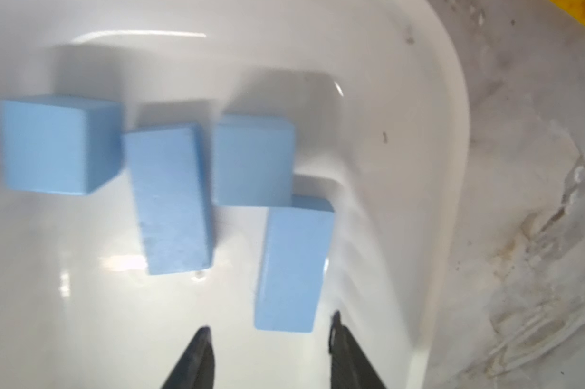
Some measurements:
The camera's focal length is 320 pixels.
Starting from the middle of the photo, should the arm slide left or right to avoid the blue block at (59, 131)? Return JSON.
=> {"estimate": "right"}
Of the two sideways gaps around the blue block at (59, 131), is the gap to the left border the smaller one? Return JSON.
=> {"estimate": "yes"}
